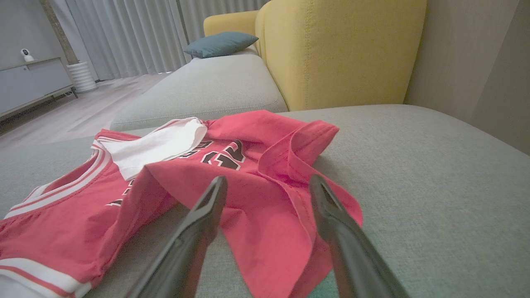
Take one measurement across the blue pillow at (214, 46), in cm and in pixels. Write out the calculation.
Real span ~ 54.7 cm
Edge pixels: (188, 53), (253, 36)
Span in the image = sqrt((253 - 188)**2 + (53 - 36)**2) = 67 px
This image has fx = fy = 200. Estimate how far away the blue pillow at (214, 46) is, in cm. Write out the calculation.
Depth = focal length * real span / span in the image = 200 * 54.7 / 67 = 163.3 cm
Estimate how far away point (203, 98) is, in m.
0.620
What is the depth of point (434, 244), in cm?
15.9
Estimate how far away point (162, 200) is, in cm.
18.8
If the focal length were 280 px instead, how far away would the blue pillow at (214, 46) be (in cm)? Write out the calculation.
Depth = focal length * real span / span in the image = 280 * 54.7 / 67 = 228.6 cm
